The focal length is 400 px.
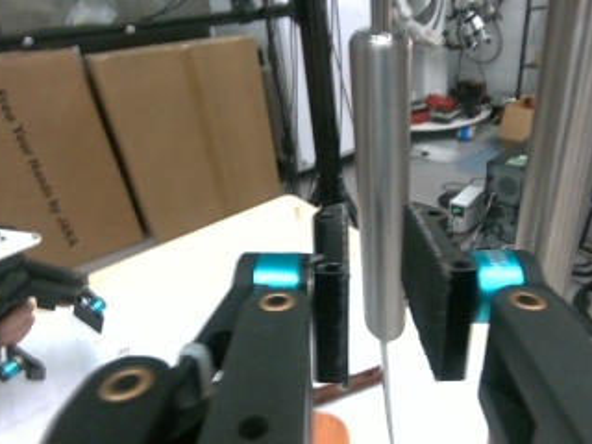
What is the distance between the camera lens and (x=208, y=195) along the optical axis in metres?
2.18

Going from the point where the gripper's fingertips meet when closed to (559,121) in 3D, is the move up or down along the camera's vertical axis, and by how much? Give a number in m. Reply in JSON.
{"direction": "up", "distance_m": 0.034}

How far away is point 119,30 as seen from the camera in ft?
3.89

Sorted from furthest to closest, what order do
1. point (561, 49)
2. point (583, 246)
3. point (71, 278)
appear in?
1. point (583, 246)
2. point (71, 278)
3. point (561, 49)

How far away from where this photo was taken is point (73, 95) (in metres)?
1.81

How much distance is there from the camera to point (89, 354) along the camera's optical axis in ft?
1.83

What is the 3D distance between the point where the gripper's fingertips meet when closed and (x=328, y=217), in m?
0.02

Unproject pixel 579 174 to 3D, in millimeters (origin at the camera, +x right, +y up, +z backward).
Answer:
(84, 14, -110)

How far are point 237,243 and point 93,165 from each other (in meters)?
1.47

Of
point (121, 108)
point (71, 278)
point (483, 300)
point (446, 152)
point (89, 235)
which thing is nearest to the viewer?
point (483, 300)

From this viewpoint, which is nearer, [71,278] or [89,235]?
[71,278]

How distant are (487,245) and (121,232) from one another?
175.7 cm

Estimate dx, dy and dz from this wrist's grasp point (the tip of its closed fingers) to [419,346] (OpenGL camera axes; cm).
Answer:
(12.8, -14.4, -36.0)

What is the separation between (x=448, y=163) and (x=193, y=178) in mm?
1589

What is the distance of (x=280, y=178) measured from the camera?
248.5 cm

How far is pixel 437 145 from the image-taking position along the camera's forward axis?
9.322 ft

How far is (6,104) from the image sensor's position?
5.557 ft

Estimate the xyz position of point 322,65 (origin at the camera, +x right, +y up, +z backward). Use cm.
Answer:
(10.1, 57.5, -147.2)

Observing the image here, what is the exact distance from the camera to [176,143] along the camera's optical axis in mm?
2005

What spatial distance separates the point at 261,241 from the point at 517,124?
2341mm

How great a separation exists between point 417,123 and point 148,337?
8.982 ft

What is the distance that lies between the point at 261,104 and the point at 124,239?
992 mm

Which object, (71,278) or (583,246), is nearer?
(71,278)

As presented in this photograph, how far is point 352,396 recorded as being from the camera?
0.43 m

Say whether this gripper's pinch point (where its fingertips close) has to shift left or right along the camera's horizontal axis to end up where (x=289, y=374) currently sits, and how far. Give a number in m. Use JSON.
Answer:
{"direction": "left", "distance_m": 0.021}

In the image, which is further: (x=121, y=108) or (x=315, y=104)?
(x=121, y=108)

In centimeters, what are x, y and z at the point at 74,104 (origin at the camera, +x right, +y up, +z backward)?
(-94.5, 50.6, -182.2)
